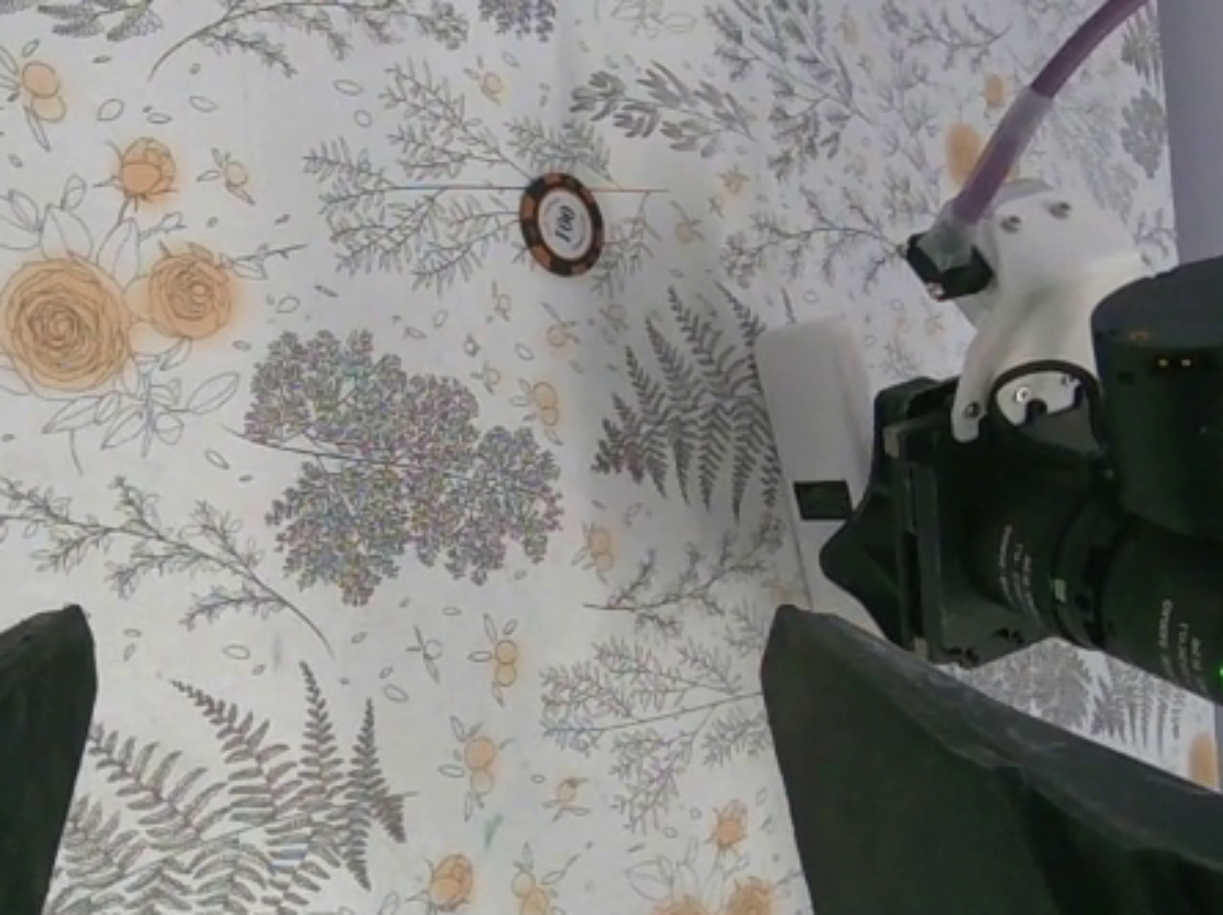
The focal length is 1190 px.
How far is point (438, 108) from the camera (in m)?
0.42
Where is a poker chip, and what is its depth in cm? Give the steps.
Pixel: (562, 223)
Opposite edges: (562, 174), (562, 273)
Span in the image = 273 - 174 = 99 px
True span ≈ 3.8 cm
Distance = focal length × true span / span in the image = 1190 × 3.8 / 99 = 45.7 cm
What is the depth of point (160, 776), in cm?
34.5
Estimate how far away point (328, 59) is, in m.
0.40
